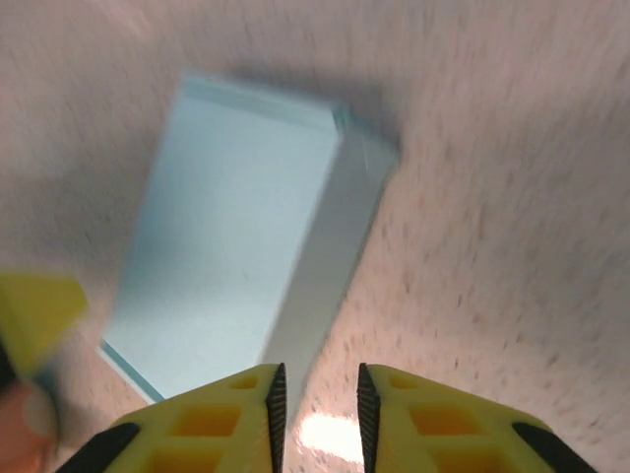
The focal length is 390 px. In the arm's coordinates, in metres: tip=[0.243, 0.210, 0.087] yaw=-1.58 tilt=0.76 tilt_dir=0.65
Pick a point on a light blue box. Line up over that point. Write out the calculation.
Light blue box: pixel (268, 179)
Spot straight below the gripper: (419, 341)
Gap right in the picture ≈ -0.047 m
Gap up in the picture ≈ 0.067 m
Picture right, in the arm's axes = (cos(yaw), sin(yaw)) = (cos(-1.58), sin(-1.58)) = (-0.009, -1.000)
Picture up, in the arm's axes = (-sin(yaw), cos(yaw)) = (1.000, -0.009)
Move = gap right × picture right + gap up × picture up = -0.047 × (-0.009, -1.000) + 0.067 × (1.000, -0.009) = (0.067, 0.046) m
Target = tip + move = (0.243, 0.210) + (0.067, 0.046) = (0.310, 0.256) m
Distance to move = √(0.067² + 0.046²) = 0.081 m
Lined up already (within 0.02 m)? 0.081 ≥ 0.02, so no
